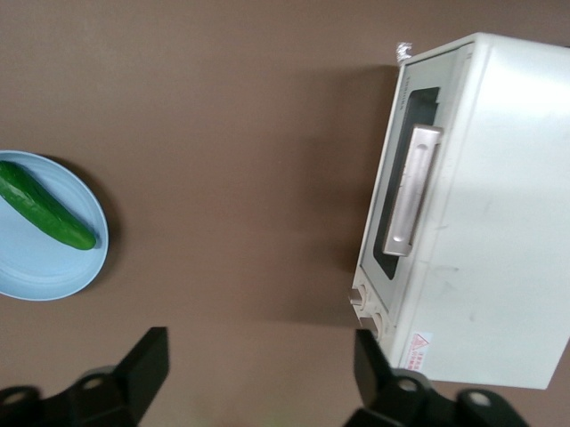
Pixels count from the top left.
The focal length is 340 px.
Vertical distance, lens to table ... 50.9 cm
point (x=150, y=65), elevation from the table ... 0.0 cm
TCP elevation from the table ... 37.7 cm
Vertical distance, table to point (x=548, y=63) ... 20.9 cm
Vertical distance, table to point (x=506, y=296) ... 20.9 cm
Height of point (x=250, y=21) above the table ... 0.0 cm
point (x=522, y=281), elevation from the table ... 20.9 cm
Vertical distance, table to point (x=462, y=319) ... 20.9 cm
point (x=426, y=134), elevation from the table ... 18.8 cm
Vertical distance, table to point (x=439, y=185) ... 20.6 cm
